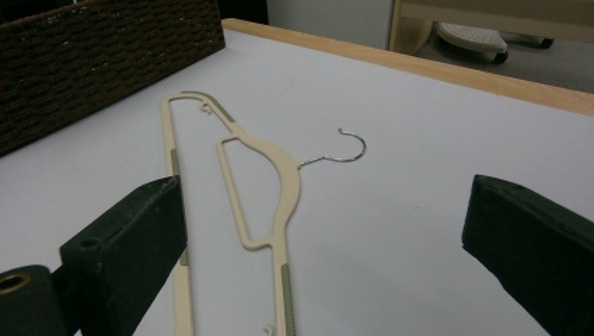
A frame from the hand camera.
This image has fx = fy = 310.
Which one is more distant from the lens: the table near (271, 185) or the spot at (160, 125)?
The spot at (160, 125).
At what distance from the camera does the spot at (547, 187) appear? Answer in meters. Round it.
0.27 meters.
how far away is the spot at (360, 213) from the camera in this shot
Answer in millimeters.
261 millimeters.
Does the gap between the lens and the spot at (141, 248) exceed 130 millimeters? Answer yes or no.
No.
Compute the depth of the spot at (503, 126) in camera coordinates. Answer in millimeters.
328 millimeters.
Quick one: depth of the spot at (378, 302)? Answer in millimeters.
207 millimeters.
